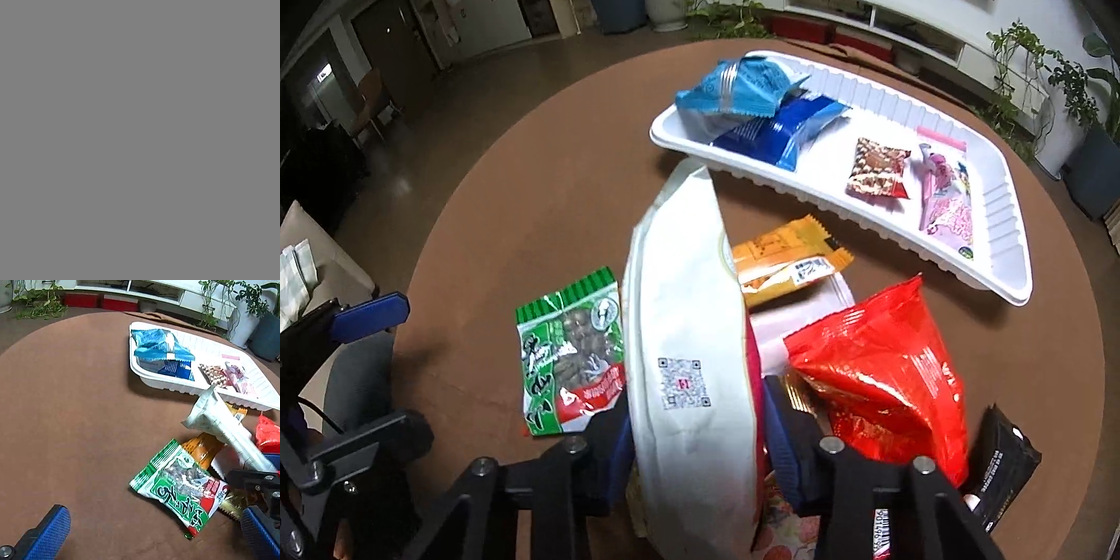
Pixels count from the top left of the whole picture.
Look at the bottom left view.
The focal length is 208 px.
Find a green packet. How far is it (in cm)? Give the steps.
Location: (179, 488)
Opposite edges: (150, 460), (212, 514)
Size in the image = √((212 − 150)² + (514 − 460)²) = 82 px
Real size ≈ 8.6 cm
Depth = focal length × real size / size in the image = 208 × 8.6 / 82 = 21.8 cm
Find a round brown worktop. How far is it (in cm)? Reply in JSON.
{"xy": [61, 421], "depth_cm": 23.0}
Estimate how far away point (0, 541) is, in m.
0.13
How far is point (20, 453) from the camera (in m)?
0.19
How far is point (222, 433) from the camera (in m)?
0.23
